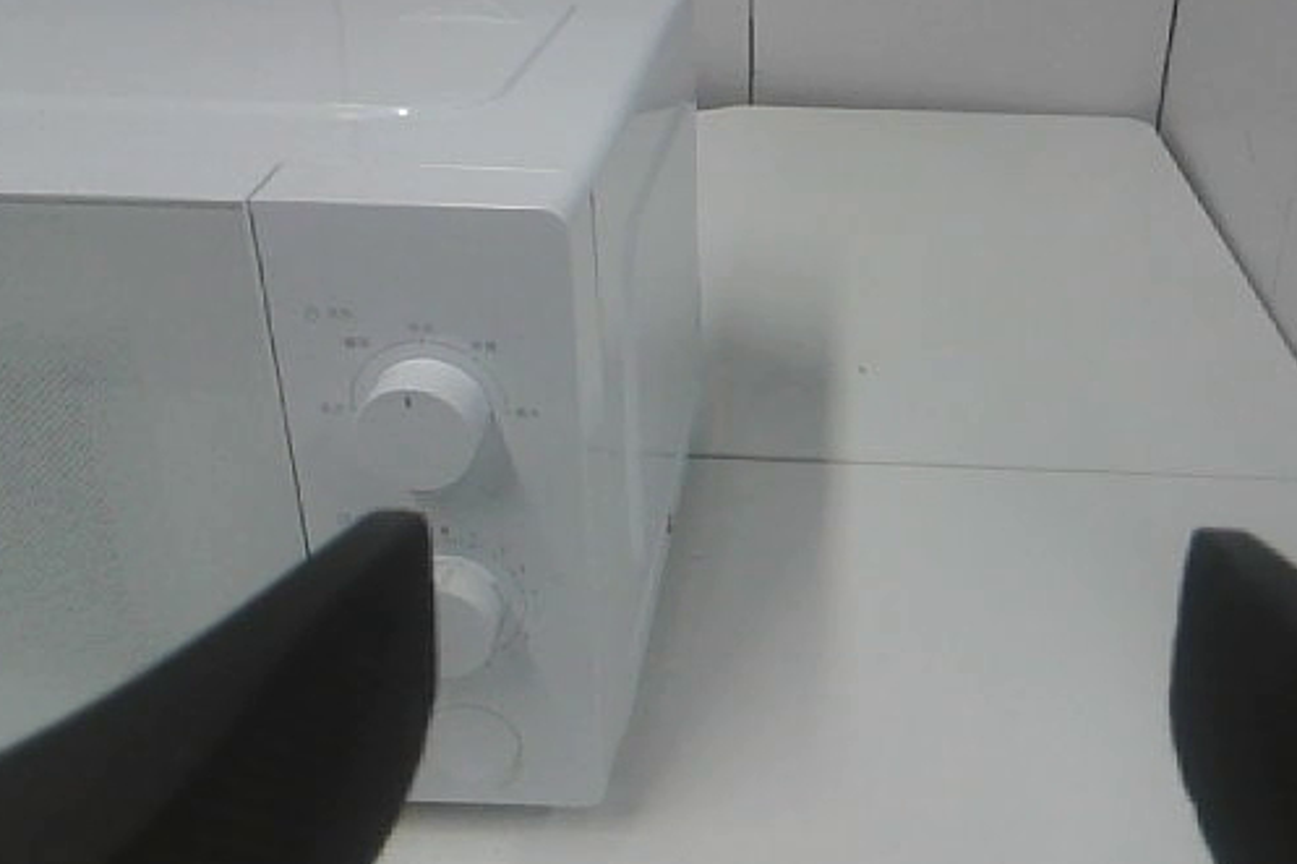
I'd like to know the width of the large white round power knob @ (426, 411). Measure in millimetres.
35 millimetres
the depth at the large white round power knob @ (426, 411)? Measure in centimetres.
38.6 centimetres
